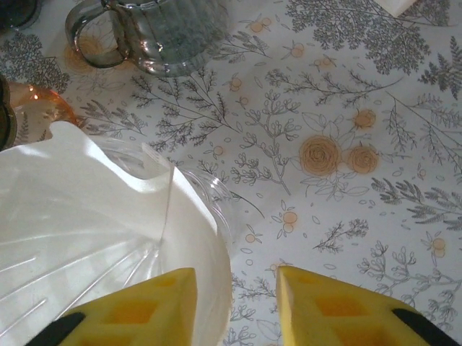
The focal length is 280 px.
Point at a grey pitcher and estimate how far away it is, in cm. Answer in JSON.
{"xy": [169, 37], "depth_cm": 22.7}
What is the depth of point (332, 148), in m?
0.27
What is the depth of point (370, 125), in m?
0.27
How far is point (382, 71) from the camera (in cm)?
27.1
